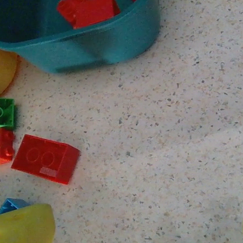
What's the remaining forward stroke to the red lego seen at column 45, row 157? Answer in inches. 4.3 inches
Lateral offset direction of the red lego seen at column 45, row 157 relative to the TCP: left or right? left
